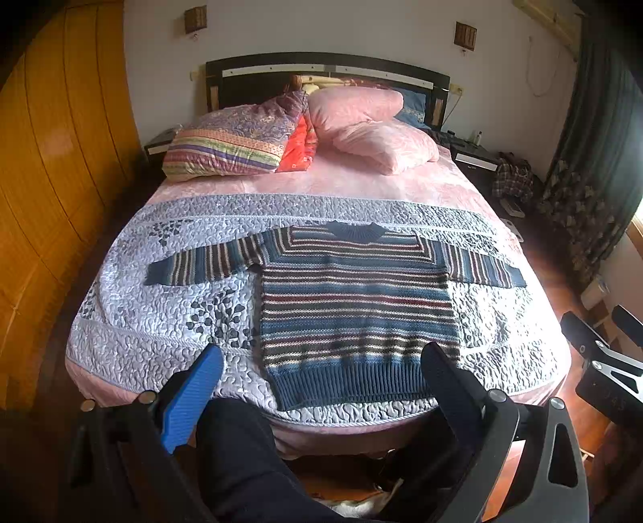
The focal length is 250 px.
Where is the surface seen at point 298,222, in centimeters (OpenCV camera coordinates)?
(-7.4, -16.6, 80.0)

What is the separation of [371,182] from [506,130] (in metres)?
1.888

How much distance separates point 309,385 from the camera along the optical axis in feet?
1.533

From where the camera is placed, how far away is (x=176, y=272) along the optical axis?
636mm

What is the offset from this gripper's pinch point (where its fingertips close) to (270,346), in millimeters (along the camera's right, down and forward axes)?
(-112, 127, 386)

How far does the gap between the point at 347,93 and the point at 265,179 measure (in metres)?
0.634

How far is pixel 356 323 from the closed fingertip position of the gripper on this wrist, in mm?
450

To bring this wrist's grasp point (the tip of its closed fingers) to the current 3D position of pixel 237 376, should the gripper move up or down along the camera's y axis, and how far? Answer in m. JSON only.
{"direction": "down", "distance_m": 0.181}

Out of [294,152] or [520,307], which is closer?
[520,307]

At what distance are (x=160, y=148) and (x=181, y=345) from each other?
1784 millimetres

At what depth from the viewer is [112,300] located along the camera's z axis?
21.70 inches

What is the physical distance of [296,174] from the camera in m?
1.021

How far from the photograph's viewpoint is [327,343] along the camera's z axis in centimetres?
53.5

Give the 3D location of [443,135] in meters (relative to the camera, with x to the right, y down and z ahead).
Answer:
(0.949, -1.068, 1.522)

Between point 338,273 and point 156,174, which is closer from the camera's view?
point 338,273

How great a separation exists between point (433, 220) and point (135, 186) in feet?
7.951

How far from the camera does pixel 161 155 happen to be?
4.959ft

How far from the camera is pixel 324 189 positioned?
956 mm

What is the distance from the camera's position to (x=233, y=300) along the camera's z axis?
0.592 metres

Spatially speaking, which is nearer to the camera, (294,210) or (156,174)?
(294,210)

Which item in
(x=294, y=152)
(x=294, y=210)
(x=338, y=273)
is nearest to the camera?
(x=338, y=273)

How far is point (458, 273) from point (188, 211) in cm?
97.7

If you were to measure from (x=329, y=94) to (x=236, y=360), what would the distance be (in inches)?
47.98

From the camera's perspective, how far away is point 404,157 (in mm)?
1005

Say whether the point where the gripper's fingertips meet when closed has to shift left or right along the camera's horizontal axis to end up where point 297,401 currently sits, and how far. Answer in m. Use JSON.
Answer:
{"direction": "left", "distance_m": 0.047}

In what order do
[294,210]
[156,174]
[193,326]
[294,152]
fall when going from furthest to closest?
[156,174] → [294,152] → [294,210] → [193,326]

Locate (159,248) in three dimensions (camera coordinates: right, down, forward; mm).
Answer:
(-545, -82, 698)
